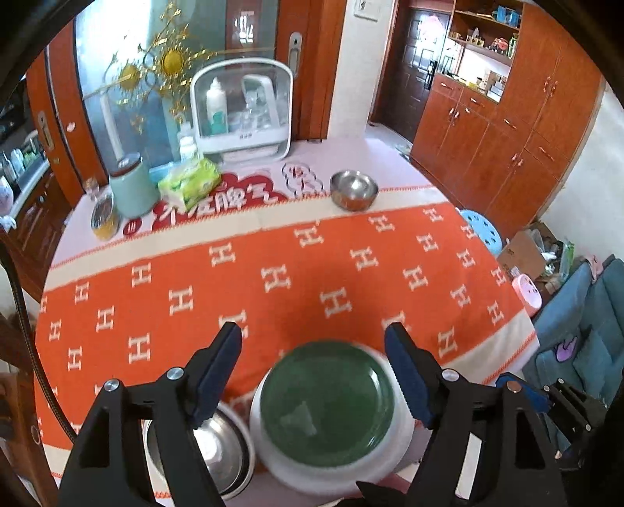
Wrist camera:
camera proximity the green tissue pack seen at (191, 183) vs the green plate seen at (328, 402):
the green plate
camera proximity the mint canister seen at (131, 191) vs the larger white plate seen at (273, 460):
the larger white plate
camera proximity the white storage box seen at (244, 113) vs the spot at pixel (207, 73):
the spot at pixel (207, 73)
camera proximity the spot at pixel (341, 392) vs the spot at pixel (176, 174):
the spot at pixel (341, 392)
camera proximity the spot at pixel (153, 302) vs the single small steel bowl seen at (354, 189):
the spot at pixel (153, 302)
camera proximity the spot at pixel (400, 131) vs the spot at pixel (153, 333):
the spot at pixel (153, 333)
